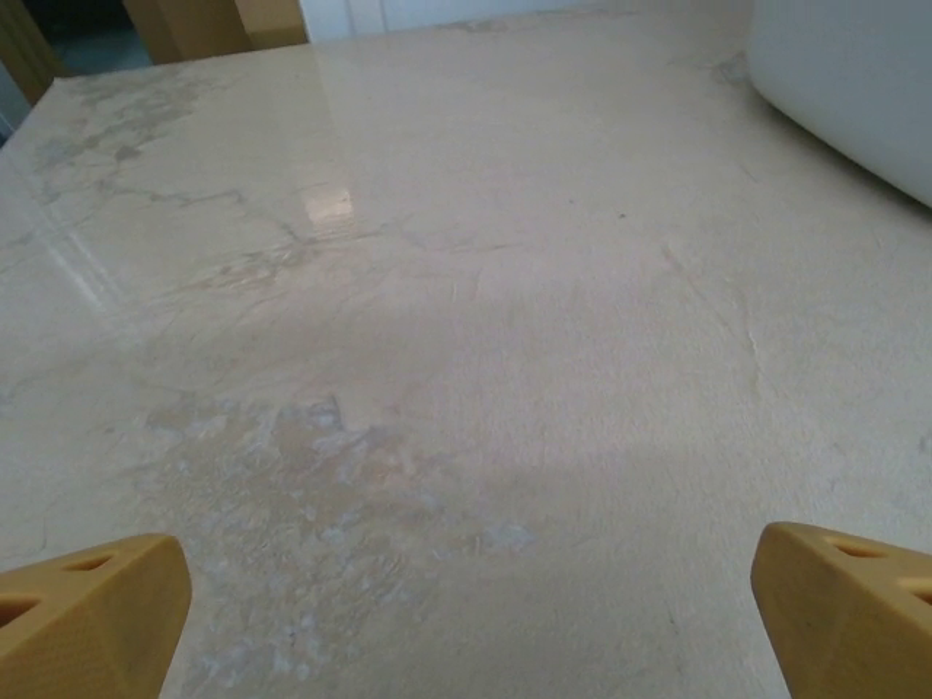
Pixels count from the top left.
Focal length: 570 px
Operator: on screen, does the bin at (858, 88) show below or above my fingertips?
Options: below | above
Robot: above
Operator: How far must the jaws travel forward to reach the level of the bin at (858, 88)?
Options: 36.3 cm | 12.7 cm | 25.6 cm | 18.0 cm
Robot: 18.0 cm
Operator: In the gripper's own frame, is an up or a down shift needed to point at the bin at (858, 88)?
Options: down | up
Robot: up
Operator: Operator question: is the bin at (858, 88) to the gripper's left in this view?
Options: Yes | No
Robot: No
